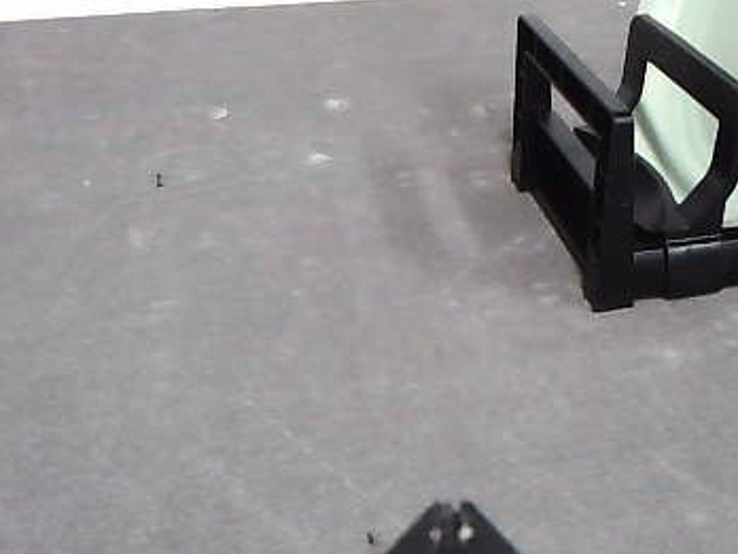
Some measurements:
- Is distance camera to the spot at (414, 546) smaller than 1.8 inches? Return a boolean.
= false
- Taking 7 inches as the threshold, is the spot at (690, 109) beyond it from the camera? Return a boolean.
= true
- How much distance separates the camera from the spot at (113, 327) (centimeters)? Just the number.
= 36.5
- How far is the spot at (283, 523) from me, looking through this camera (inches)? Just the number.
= 10.9
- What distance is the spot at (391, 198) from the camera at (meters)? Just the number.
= 0.446
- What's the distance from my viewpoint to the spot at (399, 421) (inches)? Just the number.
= 12.3
